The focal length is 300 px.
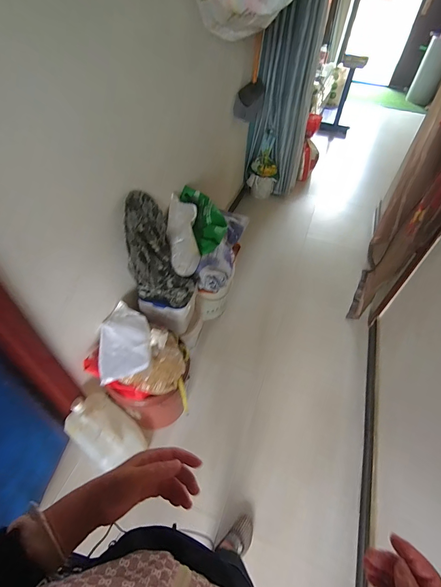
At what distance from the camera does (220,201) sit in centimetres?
203.1

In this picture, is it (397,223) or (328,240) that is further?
(328,240)

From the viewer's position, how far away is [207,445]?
1235 mm

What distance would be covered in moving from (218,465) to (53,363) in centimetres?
74.1

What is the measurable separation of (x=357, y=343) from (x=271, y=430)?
0.667 meters

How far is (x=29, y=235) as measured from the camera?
0.750 meters

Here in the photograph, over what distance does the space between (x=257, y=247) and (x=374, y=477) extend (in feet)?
5.015

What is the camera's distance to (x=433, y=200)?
130.5 centimetres

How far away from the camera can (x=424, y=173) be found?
1688 millimetres

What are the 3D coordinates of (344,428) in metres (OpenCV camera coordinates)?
(0.533, 0.581, 1.289)

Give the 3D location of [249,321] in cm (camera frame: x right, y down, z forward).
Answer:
(16.5, 16.2, 173.4)

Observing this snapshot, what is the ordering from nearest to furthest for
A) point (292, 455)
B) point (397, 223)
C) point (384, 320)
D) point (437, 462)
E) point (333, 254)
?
point (437, 462), point (292, 455), point (384, 320), point (397, 223), point (333, 254)

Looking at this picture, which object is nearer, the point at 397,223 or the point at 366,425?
the point at 366,425

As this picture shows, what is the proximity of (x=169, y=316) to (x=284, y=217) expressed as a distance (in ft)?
5.271

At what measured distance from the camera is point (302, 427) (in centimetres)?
129.5

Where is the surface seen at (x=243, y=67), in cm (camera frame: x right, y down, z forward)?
(12.1, -119.9, 159.5)

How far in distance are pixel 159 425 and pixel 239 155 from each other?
1.733 m

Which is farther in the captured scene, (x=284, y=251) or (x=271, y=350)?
(x=284, y=251)

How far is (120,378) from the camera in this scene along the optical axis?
3.183 feet

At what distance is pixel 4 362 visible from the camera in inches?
31.05

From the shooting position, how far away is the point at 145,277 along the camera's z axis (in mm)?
1054

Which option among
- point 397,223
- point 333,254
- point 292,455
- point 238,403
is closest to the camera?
point 292,455

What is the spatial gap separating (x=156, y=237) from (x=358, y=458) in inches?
47.09
